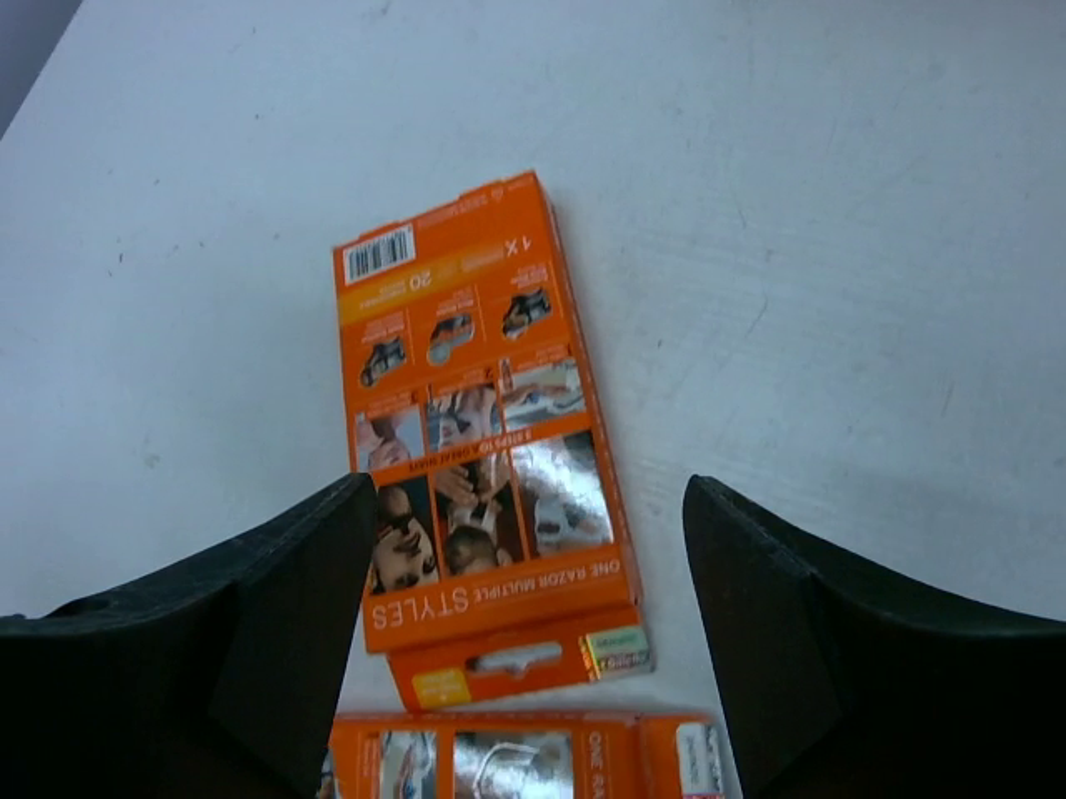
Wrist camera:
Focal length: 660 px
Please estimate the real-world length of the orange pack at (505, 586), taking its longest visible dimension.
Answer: 19 centimetres.
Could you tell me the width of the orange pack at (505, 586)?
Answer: 10 centimetres.
